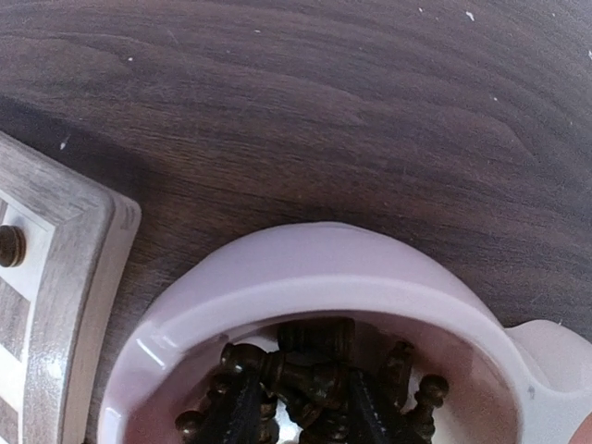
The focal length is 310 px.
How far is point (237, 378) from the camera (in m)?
0.085
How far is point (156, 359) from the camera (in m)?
0.068
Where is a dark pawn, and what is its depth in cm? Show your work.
Location: (329, 338)
Edges: (277, 339), (353, 339)
Size in the image = 353 - 277 = 76 px
True size ≈ 2.4 cm
Depth = focal length × true size / size in the image = 310 × 2.4 / 76 = 9.8 cm
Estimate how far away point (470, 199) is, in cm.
12.3
